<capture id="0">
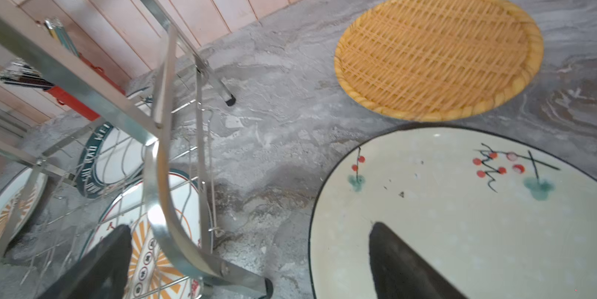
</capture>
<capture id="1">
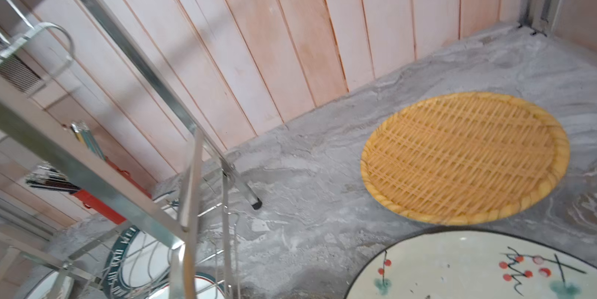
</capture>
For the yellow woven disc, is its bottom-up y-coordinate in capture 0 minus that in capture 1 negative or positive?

positive

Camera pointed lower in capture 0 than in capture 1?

yes

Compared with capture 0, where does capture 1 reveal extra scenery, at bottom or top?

top

